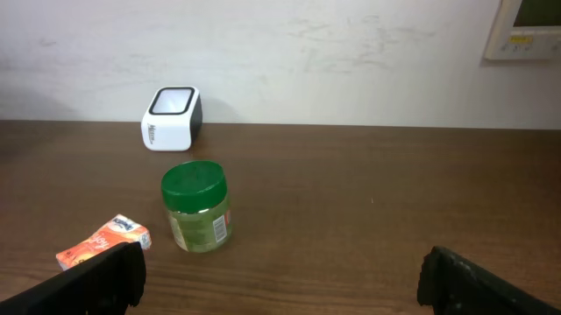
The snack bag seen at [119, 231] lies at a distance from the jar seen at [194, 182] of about 102 mm.
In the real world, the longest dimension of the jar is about 100 mm.
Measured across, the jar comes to 62 mm.
